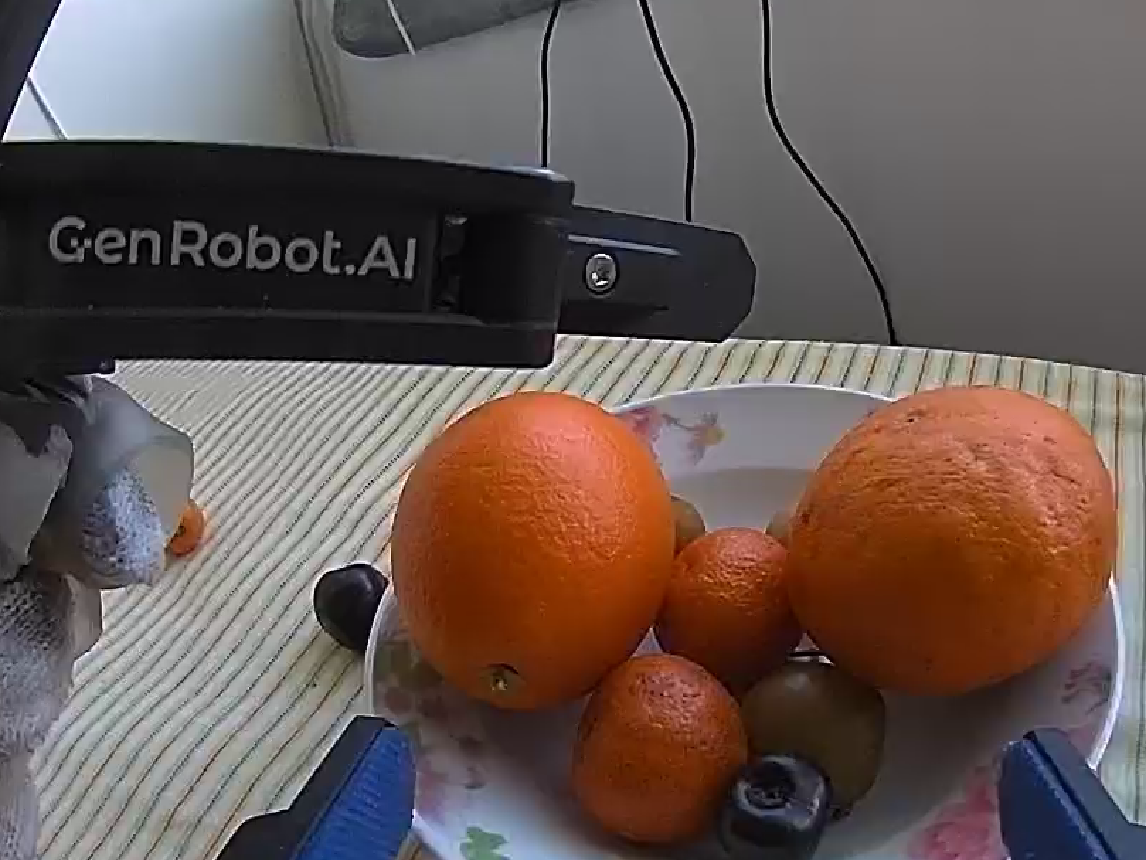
Along the image's vertical axis, the floral plate at (918, 850) is displaced from the tangerine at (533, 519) in this direction: down.
direction to move the tangerine to reach the floral plate at (918, 850), left or right: right
